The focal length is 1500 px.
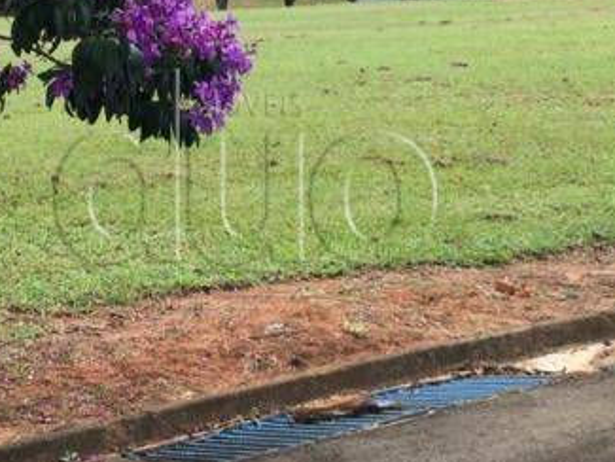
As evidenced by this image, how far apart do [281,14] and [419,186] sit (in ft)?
107

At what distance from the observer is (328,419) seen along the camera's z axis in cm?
689

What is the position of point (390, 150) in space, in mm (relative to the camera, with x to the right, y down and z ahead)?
(797, -782, 14553)

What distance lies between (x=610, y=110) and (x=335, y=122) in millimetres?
3363

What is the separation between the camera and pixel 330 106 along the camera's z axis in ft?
59.3

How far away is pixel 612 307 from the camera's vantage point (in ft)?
28.7

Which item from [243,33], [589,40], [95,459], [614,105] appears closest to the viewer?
[95,459]

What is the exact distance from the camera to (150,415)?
21.6 ft

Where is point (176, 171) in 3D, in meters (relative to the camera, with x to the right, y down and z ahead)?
(-1.04, -0.47, 11.83)

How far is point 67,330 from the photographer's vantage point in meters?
7.97

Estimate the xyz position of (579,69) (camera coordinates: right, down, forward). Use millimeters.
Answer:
(3895, -2334, 21759)

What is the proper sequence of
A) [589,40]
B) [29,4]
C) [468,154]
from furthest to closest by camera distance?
[589,40] → [468,154] → [29,4]

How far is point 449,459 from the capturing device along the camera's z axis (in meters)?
6.16

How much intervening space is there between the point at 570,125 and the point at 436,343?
892 centimetres

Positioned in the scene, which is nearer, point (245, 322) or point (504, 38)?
point (245, 322)

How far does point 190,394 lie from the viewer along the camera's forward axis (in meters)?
6.91

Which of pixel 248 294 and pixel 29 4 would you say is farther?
pixel 248 294

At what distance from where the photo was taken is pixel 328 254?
990 cm

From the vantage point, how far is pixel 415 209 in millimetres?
11616

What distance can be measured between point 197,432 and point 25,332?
154cm

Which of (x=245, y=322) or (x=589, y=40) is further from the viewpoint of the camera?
(x=589, y=40)

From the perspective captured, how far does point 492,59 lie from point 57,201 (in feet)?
43.0

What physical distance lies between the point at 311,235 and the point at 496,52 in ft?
49.4
